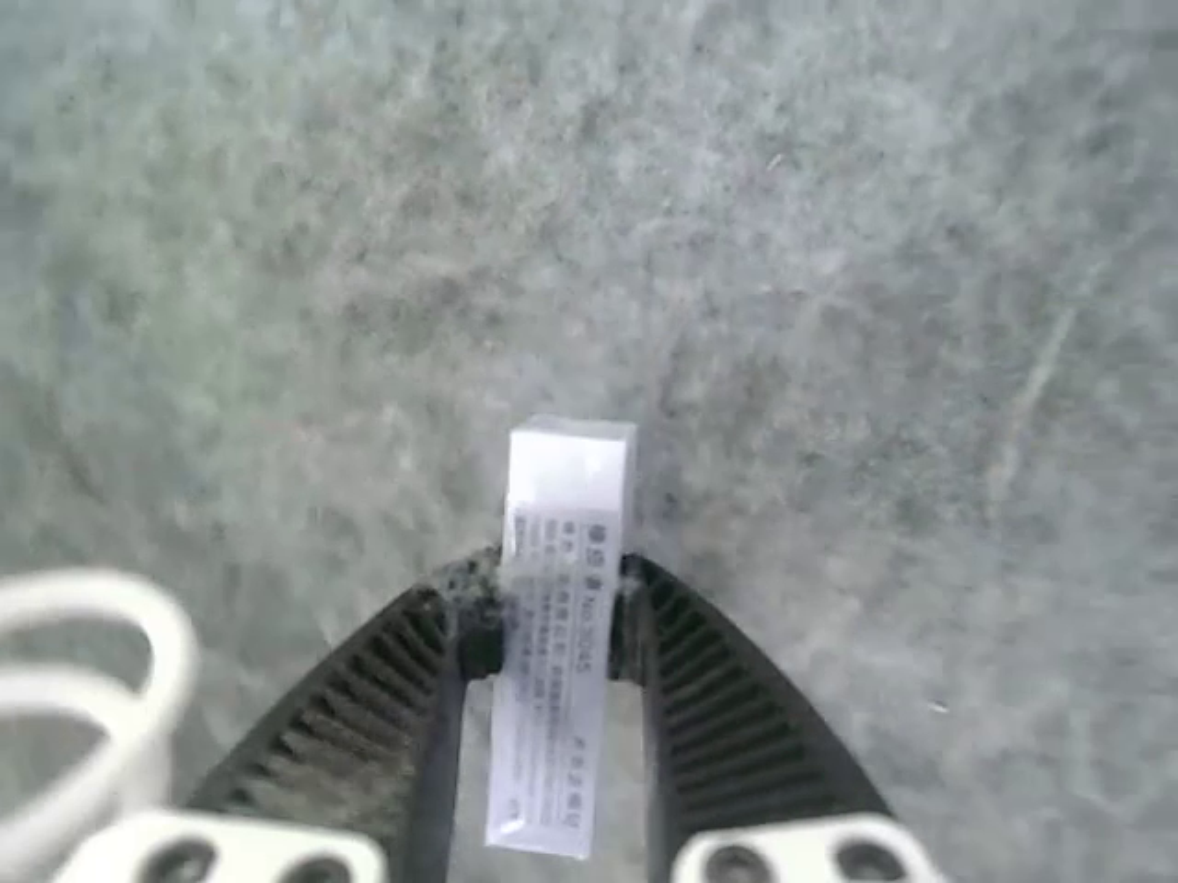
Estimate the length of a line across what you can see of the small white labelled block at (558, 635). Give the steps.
True size ≈ 1.6 cm
Edges: (502, 630), (608, 641)
Apparent size = √((608 − 502)² + (641 − 630)²) = 107 px
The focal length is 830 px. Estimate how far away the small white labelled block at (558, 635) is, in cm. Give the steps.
Depth = focal length × true size ÷ apparent size = 830 × 1.6 ÷ 107 = 12.4 cm
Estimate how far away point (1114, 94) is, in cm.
13.2
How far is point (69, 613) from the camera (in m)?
0.161
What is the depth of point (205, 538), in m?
0.156
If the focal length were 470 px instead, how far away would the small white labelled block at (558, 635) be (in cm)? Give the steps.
Depth = focal length × true size ÷ apparent size = 470 × 1.6 ÷ 107 = 7.0 cm
